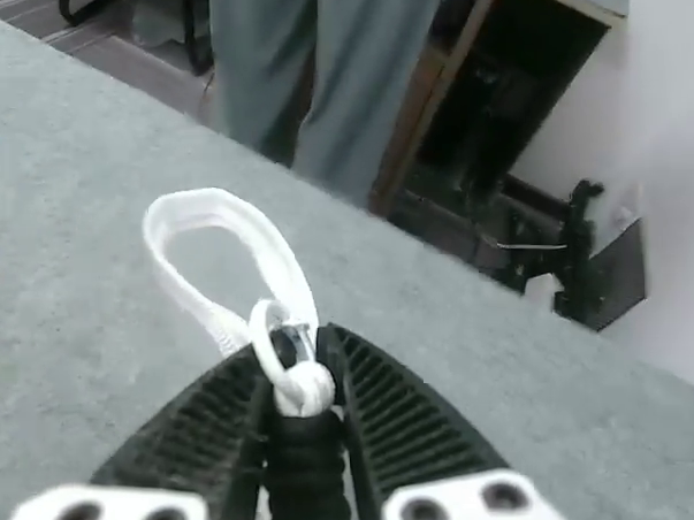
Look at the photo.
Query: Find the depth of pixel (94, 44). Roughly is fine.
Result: 1.50 meters.
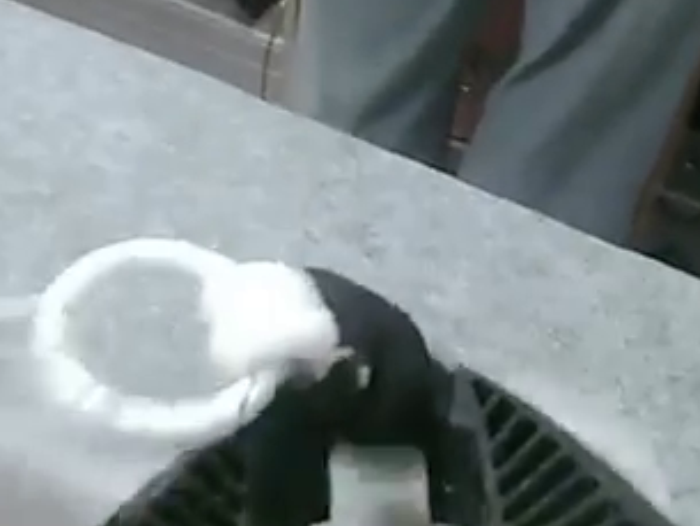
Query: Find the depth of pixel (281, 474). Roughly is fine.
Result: 0.11 meters.
